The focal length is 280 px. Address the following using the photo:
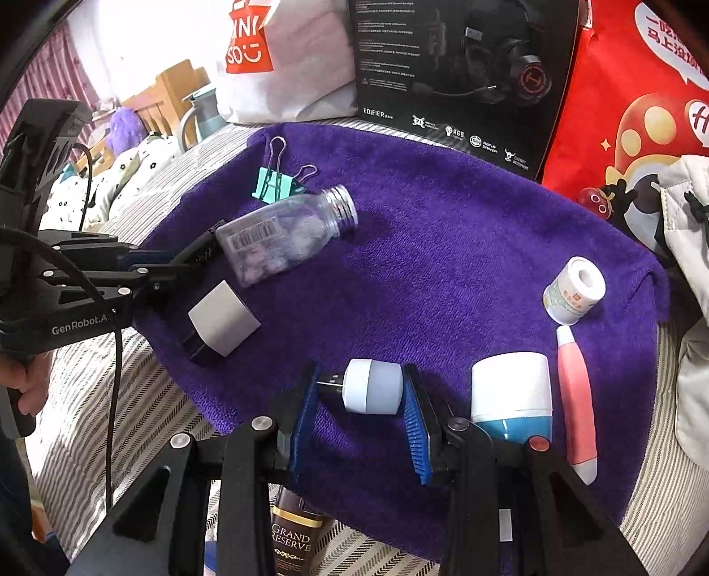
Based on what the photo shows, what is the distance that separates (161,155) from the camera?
0.742 meters

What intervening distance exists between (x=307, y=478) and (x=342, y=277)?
0.108 metres

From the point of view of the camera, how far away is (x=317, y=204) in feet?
0.505

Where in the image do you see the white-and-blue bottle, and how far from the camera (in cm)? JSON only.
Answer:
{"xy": [511, 391], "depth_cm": 8.5}

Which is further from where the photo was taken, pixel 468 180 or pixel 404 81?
pixel 404 81

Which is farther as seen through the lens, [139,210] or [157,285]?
[139,210]

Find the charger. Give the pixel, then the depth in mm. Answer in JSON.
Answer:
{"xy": [222, 323], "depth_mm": 124}

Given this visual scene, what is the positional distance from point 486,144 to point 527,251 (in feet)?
0.401

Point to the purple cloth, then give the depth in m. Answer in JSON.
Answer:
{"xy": [444, 220], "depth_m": 0.177}

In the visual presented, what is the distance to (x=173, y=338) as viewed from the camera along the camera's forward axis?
0.408 ft

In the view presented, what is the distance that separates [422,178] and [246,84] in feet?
0.809

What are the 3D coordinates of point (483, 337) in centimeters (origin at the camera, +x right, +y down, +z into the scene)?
(6.7, 2.5, 13.1)

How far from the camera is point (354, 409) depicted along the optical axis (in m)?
0.104

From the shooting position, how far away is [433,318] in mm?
140

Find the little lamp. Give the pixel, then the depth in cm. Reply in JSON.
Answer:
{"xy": [372, 392], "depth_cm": 10.3}

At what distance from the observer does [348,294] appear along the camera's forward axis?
0.503ft

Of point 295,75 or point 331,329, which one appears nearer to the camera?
point 331,329

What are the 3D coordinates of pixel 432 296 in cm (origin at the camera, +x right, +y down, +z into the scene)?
(4.3, 0.4, 14.7)

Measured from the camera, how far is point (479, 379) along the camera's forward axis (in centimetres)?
9.9

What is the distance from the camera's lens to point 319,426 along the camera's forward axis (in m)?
0.116

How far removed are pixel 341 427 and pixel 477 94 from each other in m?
0.265
